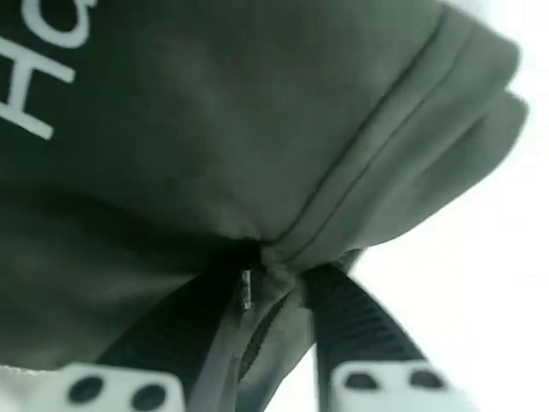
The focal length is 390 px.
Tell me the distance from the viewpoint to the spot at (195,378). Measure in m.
0.079m
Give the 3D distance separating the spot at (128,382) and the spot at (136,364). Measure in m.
0.009m
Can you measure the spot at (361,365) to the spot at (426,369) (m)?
0.013m
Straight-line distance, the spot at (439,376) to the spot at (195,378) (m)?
0.049m
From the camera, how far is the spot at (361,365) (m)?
0.081m
